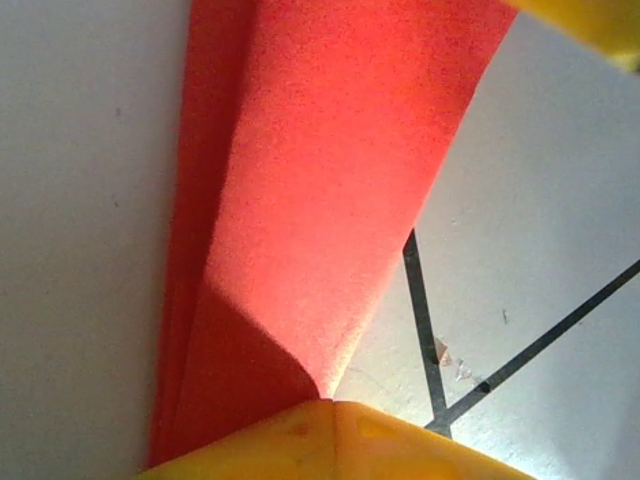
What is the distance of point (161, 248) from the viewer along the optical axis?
0.075 meters

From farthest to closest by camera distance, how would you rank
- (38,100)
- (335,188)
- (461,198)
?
(461,198)
(335,188)
(38,100)

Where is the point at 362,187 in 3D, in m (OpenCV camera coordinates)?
(0.007, -0.009, 0.090)

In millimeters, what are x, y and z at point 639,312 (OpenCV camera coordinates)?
(97, 22, 163)

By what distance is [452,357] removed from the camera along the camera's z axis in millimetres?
114

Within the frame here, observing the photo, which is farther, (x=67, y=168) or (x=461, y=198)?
(x=461, y=198)

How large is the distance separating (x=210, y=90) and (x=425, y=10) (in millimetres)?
38

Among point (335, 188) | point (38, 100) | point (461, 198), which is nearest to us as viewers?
point (38, 100)

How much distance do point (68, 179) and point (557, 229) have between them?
0.363ft

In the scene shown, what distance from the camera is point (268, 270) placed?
0.271 feet

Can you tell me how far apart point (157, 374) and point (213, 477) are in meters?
0.017

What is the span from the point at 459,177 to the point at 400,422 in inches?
1.99

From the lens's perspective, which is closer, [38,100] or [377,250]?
[38,100]

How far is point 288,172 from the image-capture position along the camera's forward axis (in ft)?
0.268

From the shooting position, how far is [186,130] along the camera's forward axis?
7.4 centimetres

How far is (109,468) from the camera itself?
0.075 m

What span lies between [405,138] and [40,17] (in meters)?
0.057

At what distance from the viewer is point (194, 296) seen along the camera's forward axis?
77 millimetres

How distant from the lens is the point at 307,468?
0.069m

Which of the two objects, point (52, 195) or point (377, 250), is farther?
point (377, 250)

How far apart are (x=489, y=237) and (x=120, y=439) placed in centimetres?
8.2

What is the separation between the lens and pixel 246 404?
0.276 ft

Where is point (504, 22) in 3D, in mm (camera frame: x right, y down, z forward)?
(33, -39, 97)
